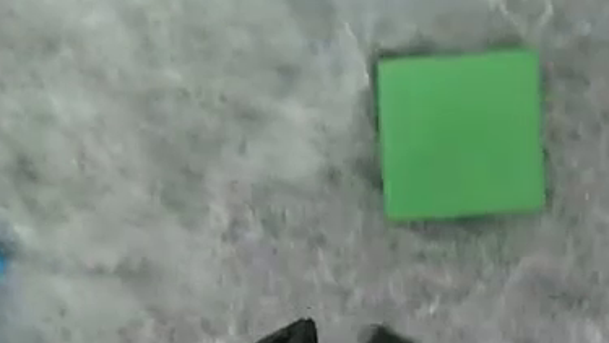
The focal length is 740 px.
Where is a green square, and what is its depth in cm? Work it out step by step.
Position in the image: (462, 132)
Edge pixels: (379, 140), (543, 129)
Size in pixels = √((543 - 379)² + (140 - 129)²) = 164 px
Physical size ≈ 3.7 cm
Depth = focal length · physical size / size in pixels = 740 · 3.7 / 164 = 16.7 cm
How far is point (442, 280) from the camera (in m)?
0.179
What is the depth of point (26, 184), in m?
0.165
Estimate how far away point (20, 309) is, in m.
0.172
